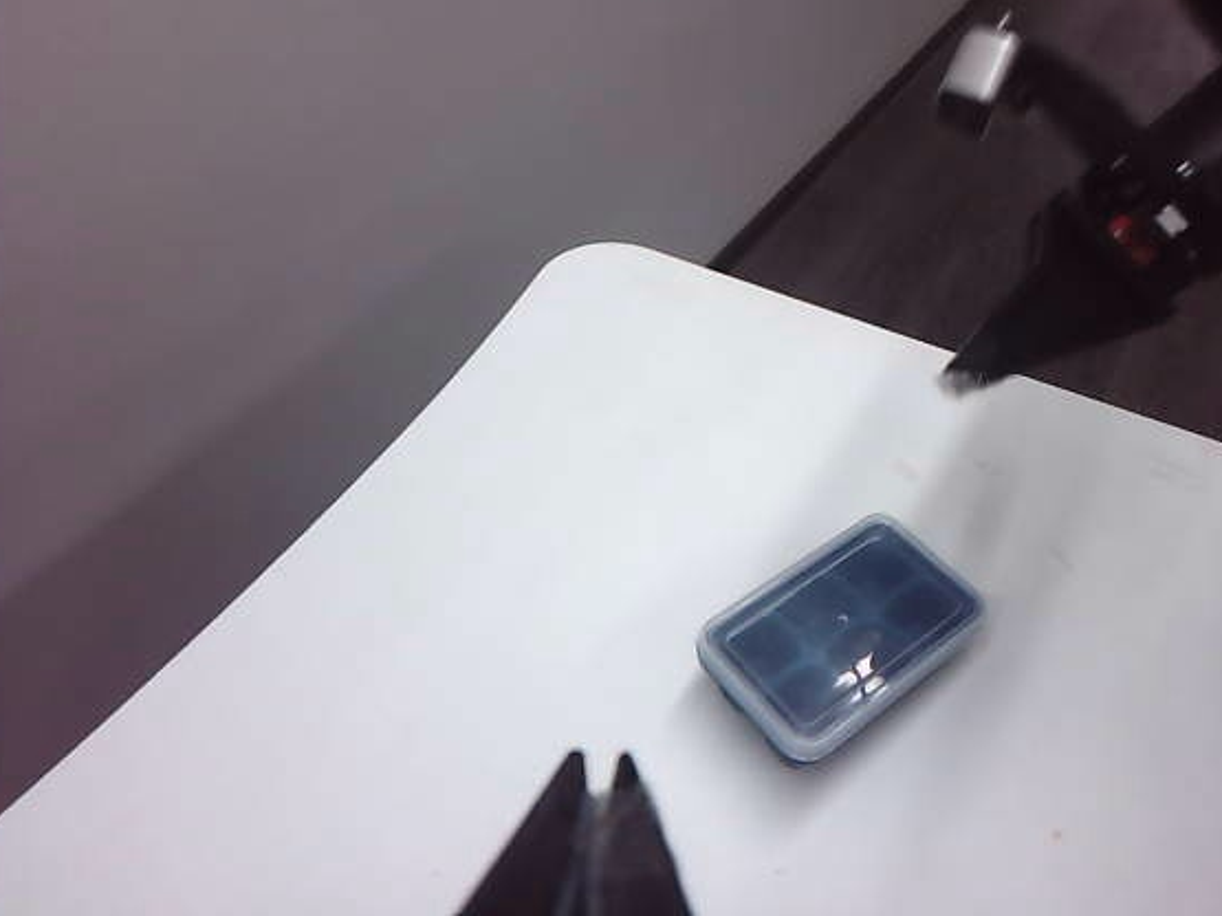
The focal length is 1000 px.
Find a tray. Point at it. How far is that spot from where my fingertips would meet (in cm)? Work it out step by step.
Where the fingertips would meet: pixel (594, 790), depth ≈ 9.5 cm
Tray: pixel (844, 635), depth ≈ 40.8 cm
Forward = object depth - fingertip depth = 40.8 - 9.5 = 31.3 cm
Right of the fingertips ≈ 7.1 cm
Down from the fingertips ≈ 6.2 cm
Straight-line distance = sqrt(forward^2 + right^2 + down^2) = sqrt(31.3^2 + 7.1^2 + 6.2^2) = 32.7 cm
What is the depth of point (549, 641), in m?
0.440
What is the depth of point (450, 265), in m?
1.076
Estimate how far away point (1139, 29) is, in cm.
265.2
